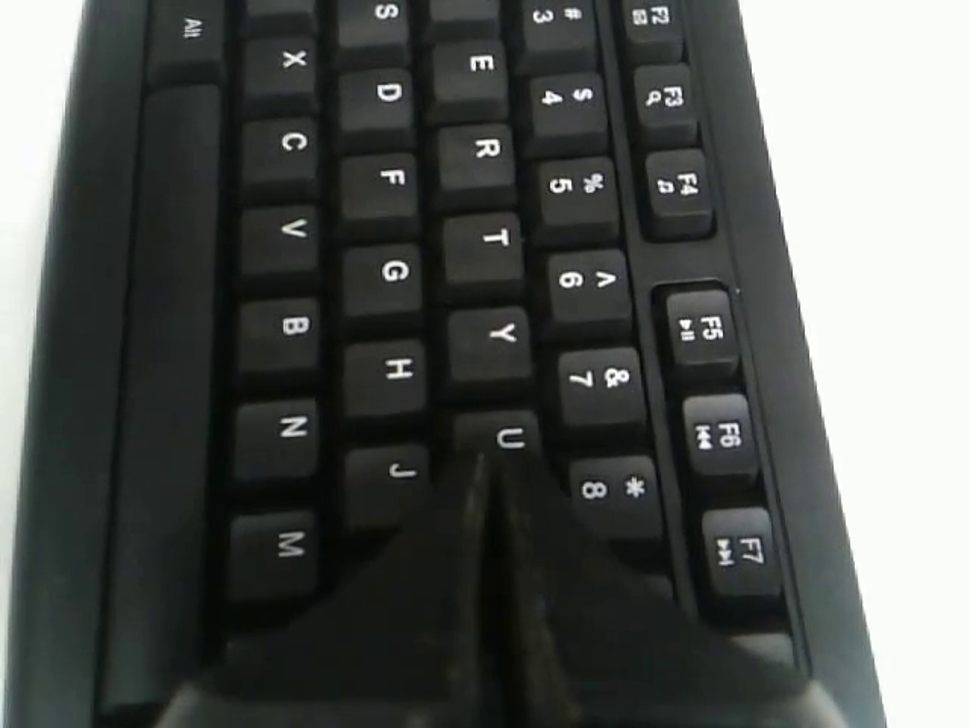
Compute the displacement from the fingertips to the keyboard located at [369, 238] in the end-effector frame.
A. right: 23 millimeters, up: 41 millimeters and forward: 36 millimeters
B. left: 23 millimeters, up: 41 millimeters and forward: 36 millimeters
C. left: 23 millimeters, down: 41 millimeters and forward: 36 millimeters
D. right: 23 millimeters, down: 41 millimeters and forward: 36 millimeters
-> B
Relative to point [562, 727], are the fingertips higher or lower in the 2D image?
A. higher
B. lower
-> A
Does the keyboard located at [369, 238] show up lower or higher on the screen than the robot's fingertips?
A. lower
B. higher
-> B
